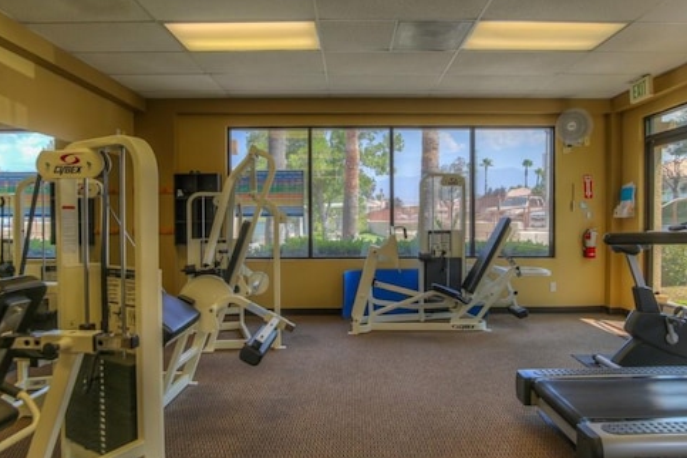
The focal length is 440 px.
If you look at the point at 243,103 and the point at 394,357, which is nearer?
the point at 394,357

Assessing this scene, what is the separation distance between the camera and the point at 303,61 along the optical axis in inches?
156

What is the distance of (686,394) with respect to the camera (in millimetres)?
2259

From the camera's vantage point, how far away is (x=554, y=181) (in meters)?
5.26

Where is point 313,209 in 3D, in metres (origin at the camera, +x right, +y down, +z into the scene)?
(-0.36, -0.23, 5.33)

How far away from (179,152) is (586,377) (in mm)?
4625

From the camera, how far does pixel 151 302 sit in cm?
159

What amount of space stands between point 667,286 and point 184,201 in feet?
17.5

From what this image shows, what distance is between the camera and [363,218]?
5350 millimetres

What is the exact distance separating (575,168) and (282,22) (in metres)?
3.86

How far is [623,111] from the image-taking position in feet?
16.8

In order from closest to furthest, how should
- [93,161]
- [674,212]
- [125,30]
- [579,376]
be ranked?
[93,161]
[579,376]
[125,30]
[674,212]

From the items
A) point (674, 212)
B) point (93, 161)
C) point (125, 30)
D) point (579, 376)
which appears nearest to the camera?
point (93, 161)

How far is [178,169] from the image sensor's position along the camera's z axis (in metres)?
5.21

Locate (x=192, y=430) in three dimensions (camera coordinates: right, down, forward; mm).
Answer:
(-832, 1112, 2460)

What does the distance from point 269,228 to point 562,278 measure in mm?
3565

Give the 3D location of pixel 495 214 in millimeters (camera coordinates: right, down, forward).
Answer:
(1859, -182, 5397)

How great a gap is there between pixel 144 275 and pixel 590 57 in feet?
13.2

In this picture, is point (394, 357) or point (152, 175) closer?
point (152, 175)

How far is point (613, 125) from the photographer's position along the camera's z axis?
5192mm

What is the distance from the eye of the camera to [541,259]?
5.27 m

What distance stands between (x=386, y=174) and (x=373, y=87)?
3.44ft

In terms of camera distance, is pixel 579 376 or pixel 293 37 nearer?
pixel 579 376
